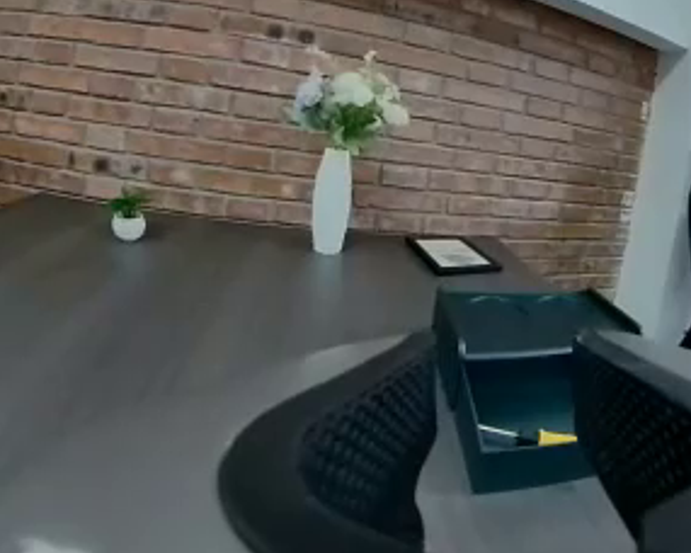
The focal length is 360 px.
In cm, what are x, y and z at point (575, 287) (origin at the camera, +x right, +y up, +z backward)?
(71.3, -7.1, -103.3)

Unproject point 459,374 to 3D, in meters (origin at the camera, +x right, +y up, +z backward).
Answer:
(0.107, -0.103, -0.368)

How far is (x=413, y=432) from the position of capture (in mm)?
102

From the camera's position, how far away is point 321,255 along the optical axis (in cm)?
78.5

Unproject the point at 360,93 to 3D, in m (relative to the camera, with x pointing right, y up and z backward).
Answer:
(0.008, 0.305, -0.586)

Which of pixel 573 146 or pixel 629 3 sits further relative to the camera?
pixel 573 146

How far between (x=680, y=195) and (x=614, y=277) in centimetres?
38.6

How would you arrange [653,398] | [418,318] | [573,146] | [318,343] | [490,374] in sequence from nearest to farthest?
[653,398] < [490,374] < [318,343] < [418,318] < [573,146]

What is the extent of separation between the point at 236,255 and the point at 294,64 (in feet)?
1.43

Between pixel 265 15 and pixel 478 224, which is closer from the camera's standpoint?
pixel 265 15

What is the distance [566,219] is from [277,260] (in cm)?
79.6

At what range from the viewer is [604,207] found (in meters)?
0.93

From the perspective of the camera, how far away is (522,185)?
2.931ft

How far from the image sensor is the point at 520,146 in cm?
85.0

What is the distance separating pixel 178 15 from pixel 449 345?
88.7cm

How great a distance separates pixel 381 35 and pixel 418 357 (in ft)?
2.83

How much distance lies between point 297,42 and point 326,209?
1.288 ft

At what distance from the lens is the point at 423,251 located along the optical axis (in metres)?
0.81

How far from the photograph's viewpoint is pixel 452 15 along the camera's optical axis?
0.71 m

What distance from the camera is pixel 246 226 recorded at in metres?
0.89

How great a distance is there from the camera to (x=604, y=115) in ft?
2.64

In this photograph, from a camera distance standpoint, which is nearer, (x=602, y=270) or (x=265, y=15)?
(x=265, y=15)

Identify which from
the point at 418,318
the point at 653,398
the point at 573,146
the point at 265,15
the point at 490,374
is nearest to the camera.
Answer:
the point at 653,398
